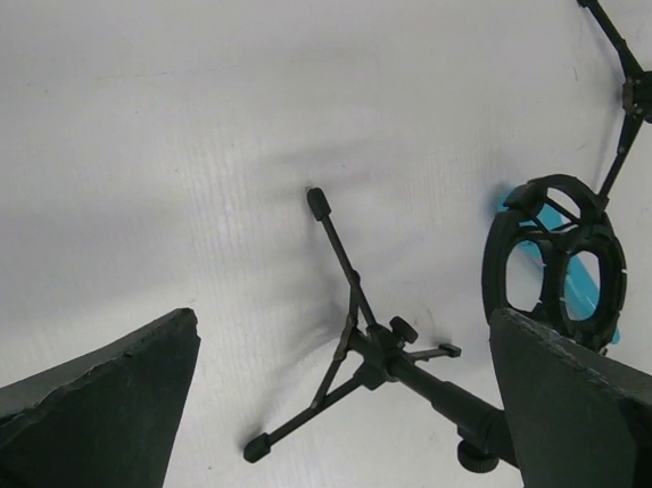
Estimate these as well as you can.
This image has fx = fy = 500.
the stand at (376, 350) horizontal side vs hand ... right
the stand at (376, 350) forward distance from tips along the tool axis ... 3.1 in
